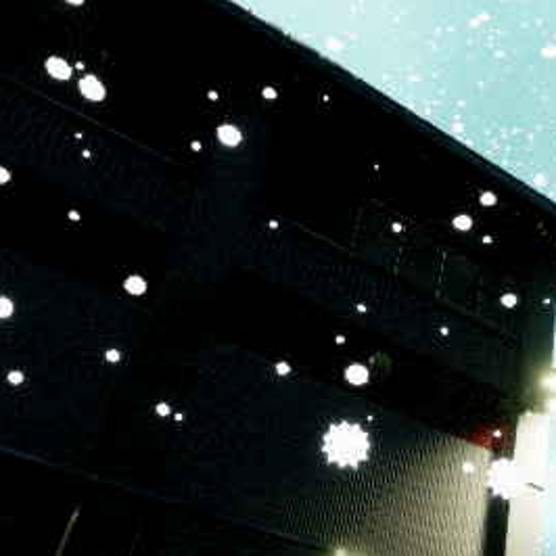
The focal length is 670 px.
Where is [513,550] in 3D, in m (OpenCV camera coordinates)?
(4.80, 5.56, 12.54)

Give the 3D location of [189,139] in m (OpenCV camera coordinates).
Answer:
(-1.60, -2.61, 13.76)

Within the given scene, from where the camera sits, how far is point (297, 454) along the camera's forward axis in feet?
38.7

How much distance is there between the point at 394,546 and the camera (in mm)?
11798

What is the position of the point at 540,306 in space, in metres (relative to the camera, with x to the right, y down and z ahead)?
(6.47, 0.73, 15.62)

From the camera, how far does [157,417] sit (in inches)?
429

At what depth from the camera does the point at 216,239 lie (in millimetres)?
12687

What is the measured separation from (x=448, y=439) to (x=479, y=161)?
246 inches

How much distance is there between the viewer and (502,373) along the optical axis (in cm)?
1456

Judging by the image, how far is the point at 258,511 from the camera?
11.1 meters

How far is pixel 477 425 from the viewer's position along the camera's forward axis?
13695mm

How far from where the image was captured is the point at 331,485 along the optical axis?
11809mm

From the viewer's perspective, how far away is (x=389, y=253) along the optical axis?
48.3ft

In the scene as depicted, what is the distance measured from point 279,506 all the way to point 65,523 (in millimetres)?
3392
